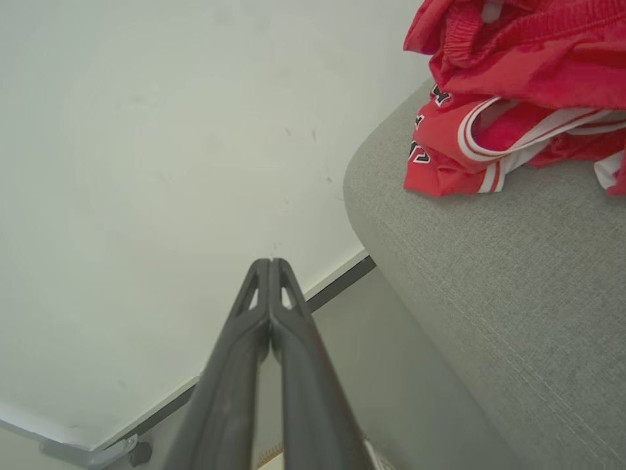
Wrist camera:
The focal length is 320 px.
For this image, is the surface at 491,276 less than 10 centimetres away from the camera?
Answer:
no
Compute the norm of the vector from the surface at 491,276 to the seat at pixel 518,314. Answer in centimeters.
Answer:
3.1 centimetres
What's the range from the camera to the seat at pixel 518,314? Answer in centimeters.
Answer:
20.4 centimetres
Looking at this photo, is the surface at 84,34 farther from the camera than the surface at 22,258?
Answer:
no
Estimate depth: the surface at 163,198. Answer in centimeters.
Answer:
59.7 centimetres
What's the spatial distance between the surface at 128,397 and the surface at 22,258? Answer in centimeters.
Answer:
50.9 centimetres
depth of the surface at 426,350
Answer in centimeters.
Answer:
58.3 centimetres
